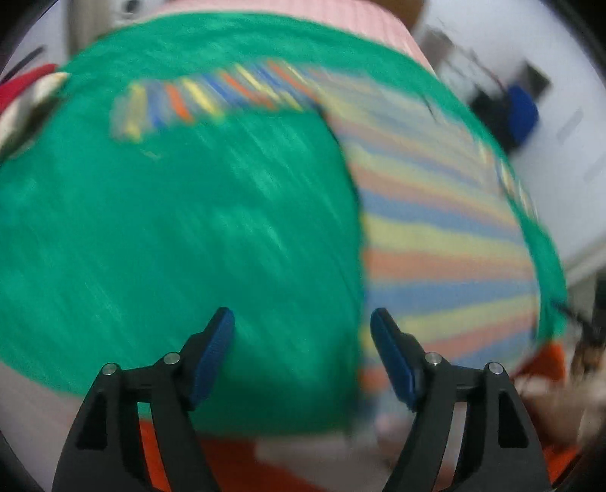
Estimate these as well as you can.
measured depth of pixel [398, 337] (inches): 3.4
pixel [456, 139] depth from viewpoint (inches): 13.4
estimated depth of pixel [177, 324] (inches): 4.8
spatial distance pixel [398, 337] to pixel [208, 421] (inches): 4.6
